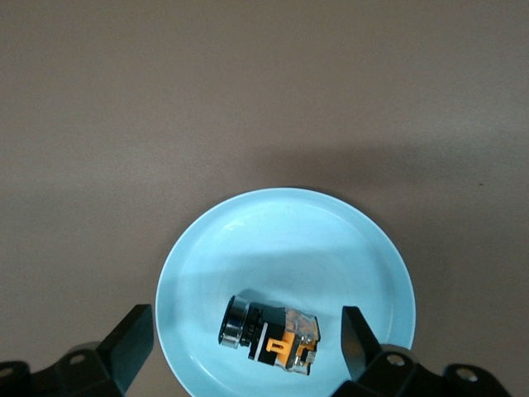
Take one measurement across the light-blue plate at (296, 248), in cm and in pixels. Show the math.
Actual size ≈ 18.2 cm
Edges: (157, 292), (412, 292)
Size in the image = 412 − 157 = 255 px
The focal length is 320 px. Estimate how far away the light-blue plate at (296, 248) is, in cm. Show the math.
Depth = focal length × actual size ÷ size in the image = 320 × 18.2 ÷ 255 = 22.8 cm
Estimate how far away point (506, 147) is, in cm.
22.7
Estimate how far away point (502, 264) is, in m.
0.235
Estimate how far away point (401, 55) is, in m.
0.224
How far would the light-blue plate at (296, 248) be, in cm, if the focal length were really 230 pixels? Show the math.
Depth = focal length × actual size ÷ size in the image = 230 × 18.2 ÷ 255 = 16.4 cm
